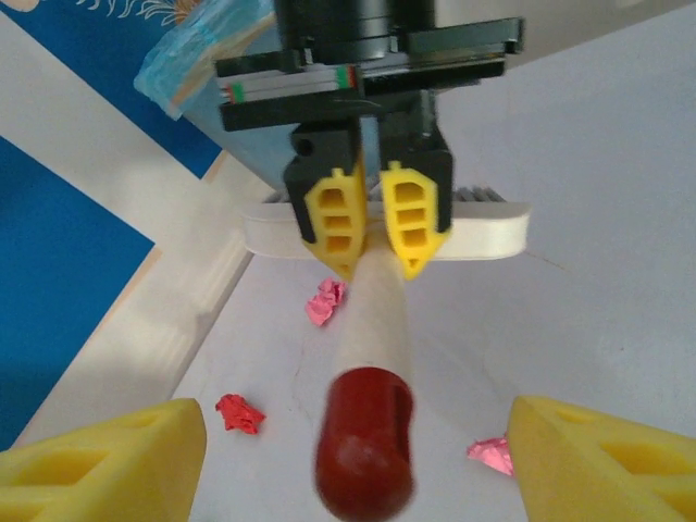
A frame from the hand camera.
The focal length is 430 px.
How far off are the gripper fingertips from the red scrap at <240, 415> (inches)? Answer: 15.1
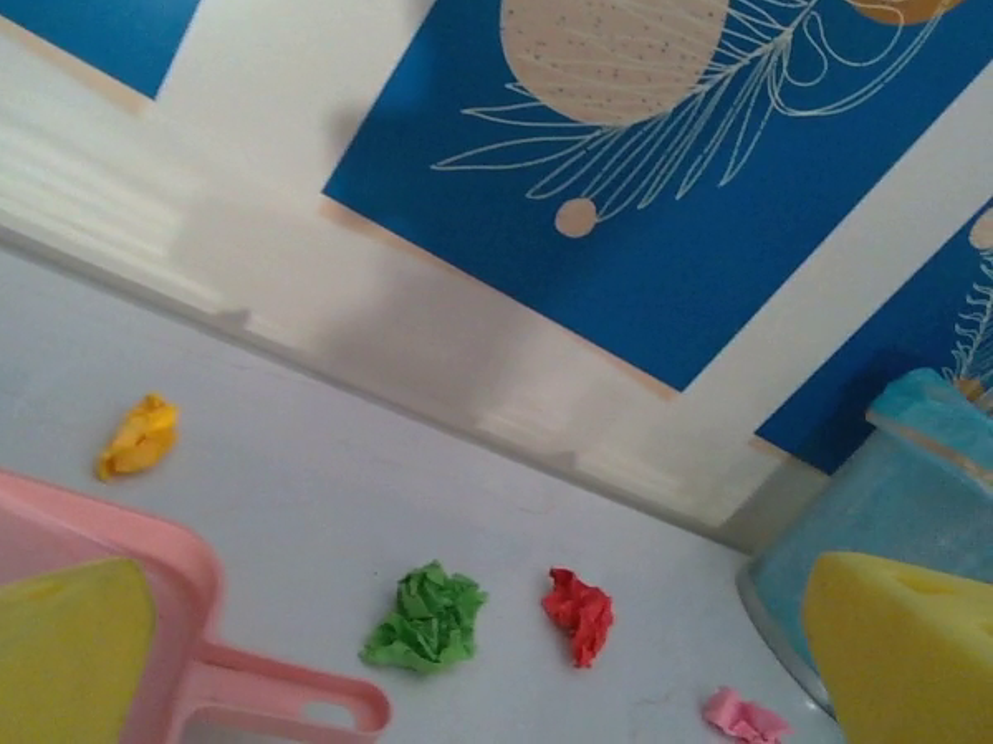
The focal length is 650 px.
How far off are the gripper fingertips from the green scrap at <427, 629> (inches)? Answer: 11.1
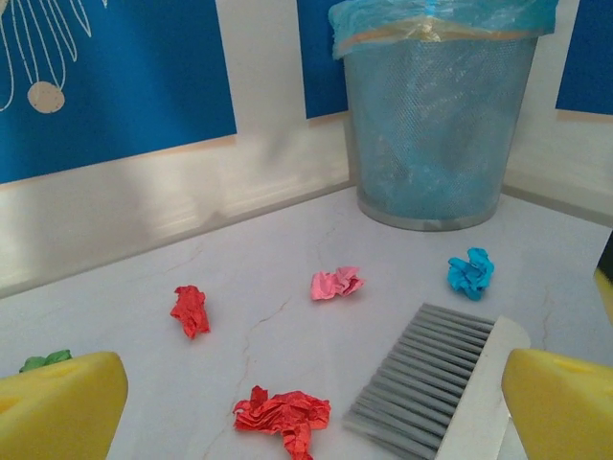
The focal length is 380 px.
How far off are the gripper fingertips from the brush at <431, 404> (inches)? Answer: 9.1
